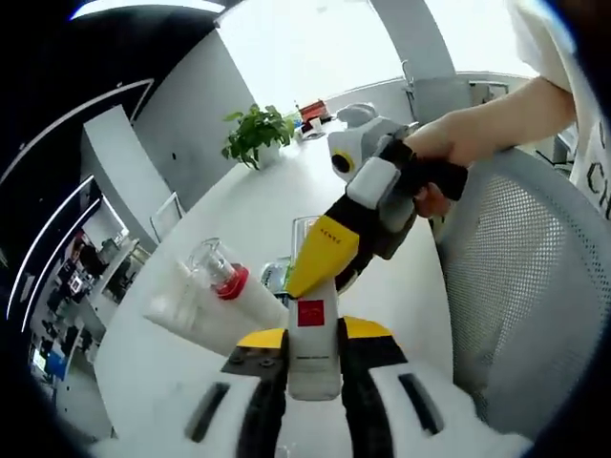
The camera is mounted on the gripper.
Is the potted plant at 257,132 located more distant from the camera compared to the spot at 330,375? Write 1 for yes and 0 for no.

1

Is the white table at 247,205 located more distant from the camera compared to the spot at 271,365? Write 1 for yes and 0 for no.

1

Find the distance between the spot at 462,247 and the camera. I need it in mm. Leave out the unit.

196

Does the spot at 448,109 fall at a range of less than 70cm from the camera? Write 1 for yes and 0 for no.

0

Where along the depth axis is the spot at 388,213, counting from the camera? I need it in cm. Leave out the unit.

13.1

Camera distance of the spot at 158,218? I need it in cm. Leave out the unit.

94.4

